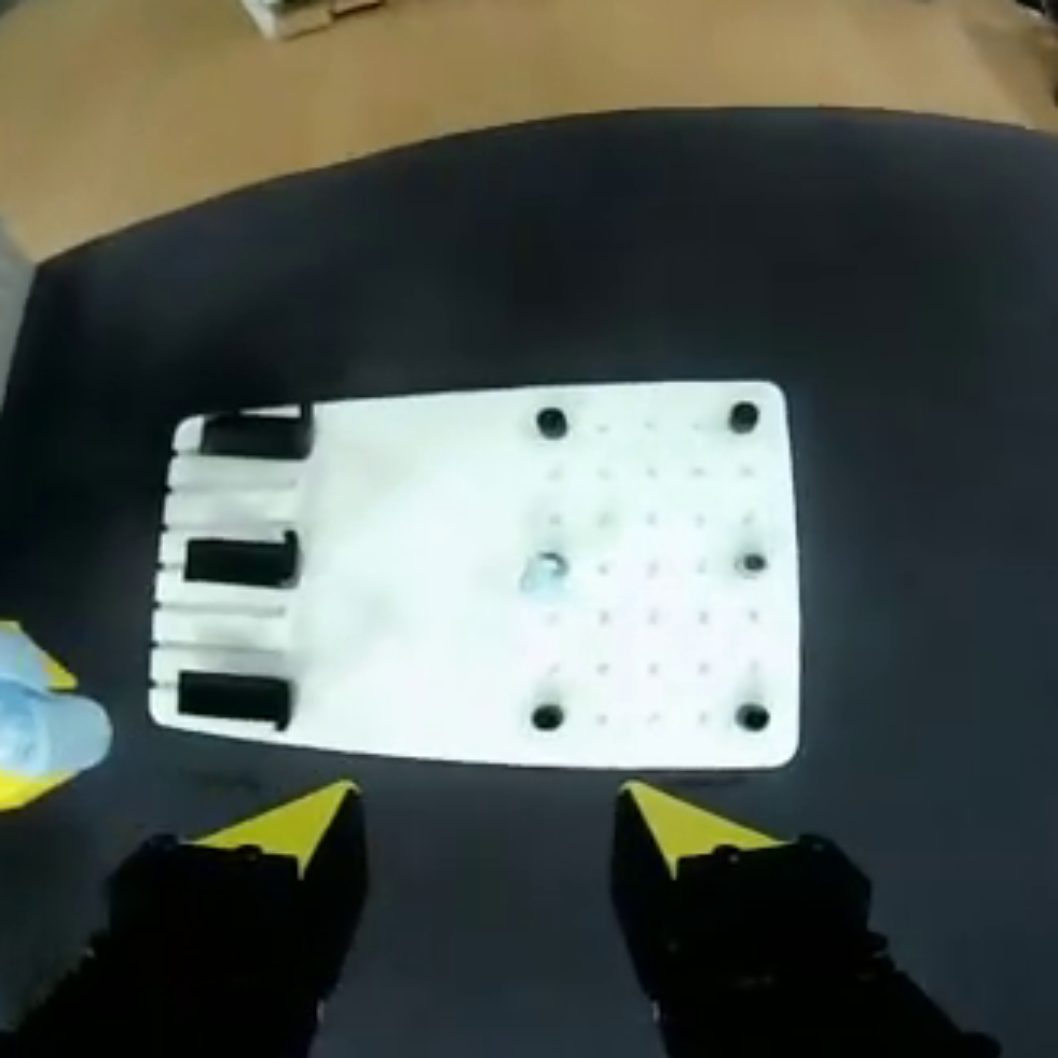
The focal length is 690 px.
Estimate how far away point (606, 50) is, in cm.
120.7
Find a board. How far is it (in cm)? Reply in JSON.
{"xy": [626, 671], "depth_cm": 26.5}
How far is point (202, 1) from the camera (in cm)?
155.9
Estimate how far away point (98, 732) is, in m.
0.169
